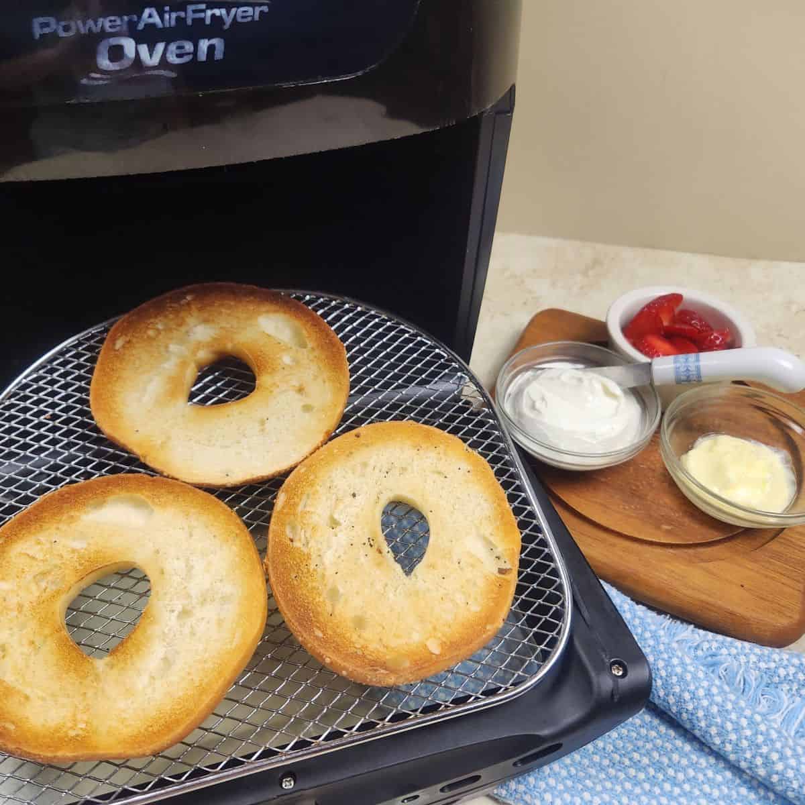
- Tell me the width of the browned bagel crust located at column 362, row 567 in the real world. (Unit: centimeters) Roughly is fine.
= 11
- I'm trying to tell which is farther from the camera, the browned bagel crust located at column 362, row 567 or the yellow butter located at column 742, row 471.
= yellow butter
- The white ceramic bowl located at column 688, row 302 width, in centimeters? Roughly is fine.
= 8
